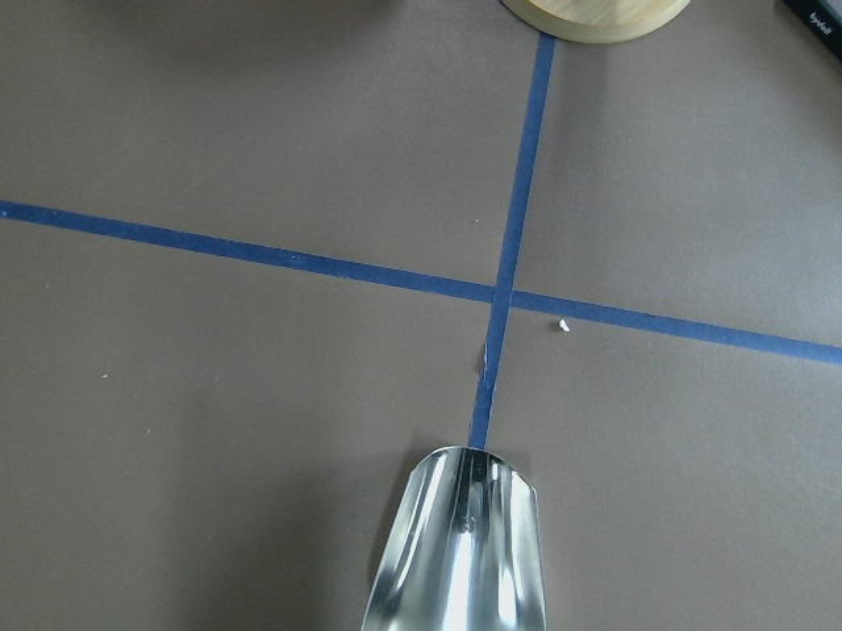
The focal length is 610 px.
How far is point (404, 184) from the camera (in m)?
0.354
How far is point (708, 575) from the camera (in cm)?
35.5
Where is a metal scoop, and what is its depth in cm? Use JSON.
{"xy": [461, 565], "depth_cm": 32.5}
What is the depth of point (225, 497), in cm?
34.4
